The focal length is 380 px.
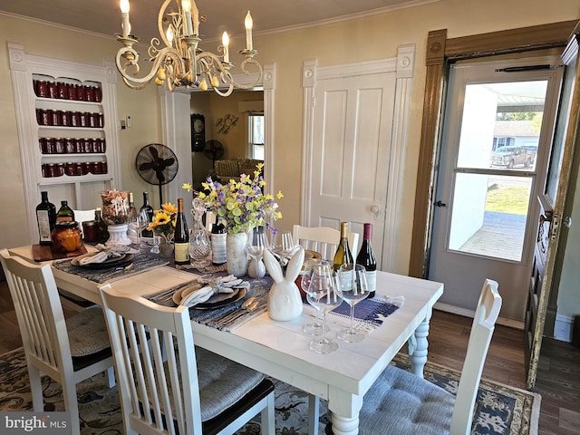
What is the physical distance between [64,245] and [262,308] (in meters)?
1.39

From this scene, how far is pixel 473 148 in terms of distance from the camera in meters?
3.08

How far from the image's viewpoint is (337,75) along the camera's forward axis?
3.44 metres

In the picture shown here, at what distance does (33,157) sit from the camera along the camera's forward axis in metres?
3.75

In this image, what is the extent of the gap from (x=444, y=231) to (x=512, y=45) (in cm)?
147

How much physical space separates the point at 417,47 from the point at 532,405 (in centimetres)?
259

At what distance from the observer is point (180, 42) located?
1955 millimetres

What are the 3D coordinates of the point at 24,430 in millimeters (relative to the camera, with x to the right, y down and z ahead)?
(-1219, 978, 1742)

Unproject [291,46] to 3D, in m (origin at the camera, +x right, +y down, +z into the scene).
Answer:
(0.01, -1.65, 3.68)

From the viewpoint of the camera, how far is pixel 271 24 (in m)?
3.57

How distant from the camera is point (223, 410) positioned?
1.41 m

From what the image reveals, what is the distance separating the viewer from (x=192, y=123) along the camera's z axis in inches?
331

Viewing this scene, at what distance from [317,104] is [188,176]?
2.29 meters

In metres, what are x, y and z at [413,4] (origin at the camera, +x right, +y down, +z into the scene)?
(0.97, -1.67, 2.98)

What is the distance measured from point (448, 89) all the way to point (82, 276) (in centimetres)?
292

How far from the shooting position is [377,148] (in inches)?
131

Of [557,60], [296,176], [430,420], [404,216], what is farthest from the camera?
[296,176]

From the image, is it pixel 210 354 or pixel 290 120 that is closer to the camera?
pixel 210 354

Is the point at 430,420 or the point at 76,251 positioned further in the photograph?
the point at 76,251

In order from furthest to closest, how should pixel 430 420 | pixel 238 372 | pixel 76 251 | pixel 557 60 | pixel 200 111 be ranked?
pixel 200 111
pixel 557 60
pixel 76 251
pixel 238 372
pixel 430 420

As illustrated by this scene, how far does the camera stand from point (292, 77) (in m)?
3.72

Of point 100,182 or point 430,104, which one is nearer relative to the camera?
point 430,104

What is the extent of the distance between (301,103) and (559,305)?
9.02 feet
